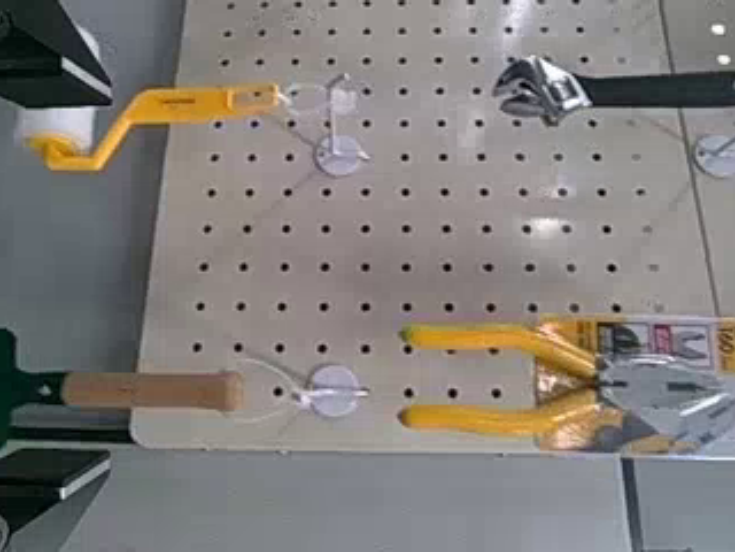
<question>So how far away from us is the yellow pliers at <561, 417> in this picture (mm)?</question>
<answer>I'd say 248 millimeters.</answer>
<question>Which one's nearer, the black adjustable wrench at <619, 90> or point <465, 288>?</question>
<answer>The black adjustable wrench at <619, 90> is nearer the lens.</answer>
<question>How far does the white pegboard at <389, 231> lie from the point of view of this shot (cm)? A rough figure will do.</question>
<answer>36 centimeters, roughly.</answer>
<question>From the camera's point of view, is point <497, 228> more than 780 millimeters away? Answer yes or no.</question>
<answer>No</answer>
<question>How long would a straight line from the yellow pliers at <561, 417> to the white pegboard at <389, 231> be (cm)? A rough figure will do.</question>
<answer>Approximately 17 centimeters.</answer>
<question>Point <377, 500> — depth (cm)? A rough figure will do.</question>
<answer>About 33 centimeters from the camera.</answer>
